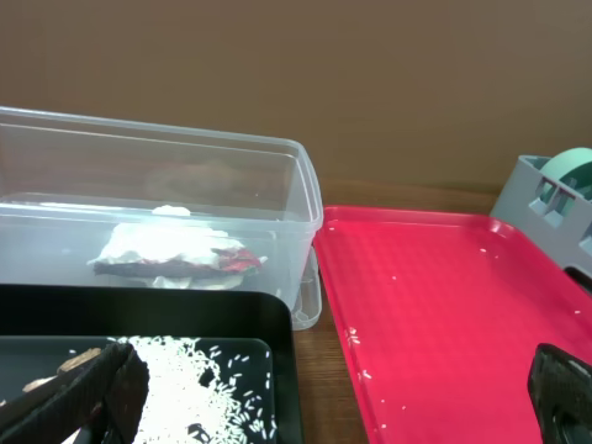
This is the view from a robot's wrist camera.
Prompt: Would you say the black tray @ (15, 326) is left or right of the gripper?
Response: Left

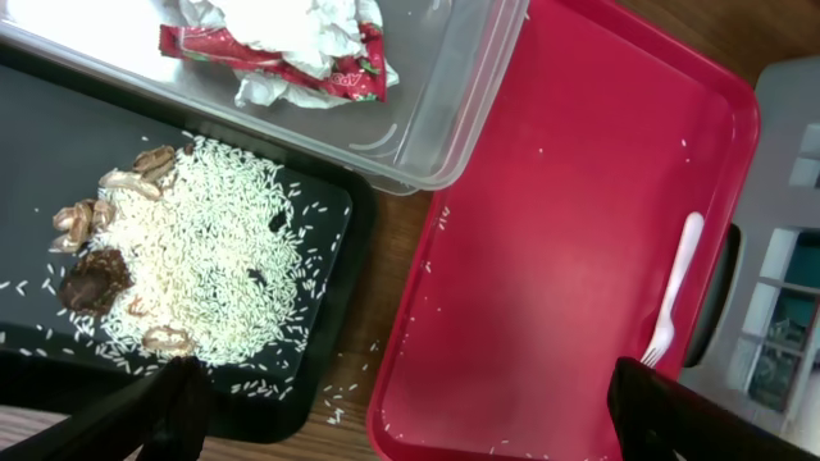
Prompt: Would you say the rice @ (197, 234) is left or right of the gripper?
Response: Left

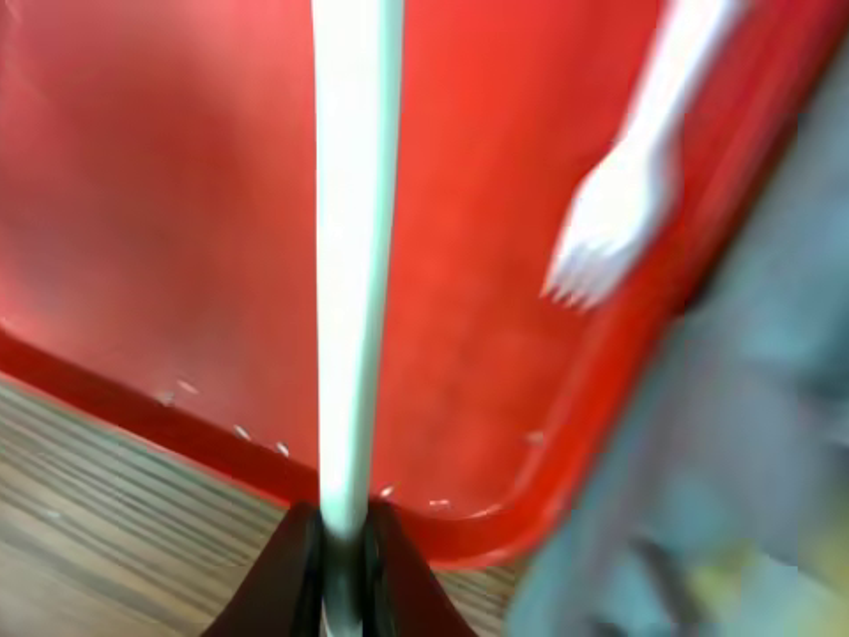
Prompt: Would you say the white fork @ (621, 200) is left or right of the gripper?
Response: Right

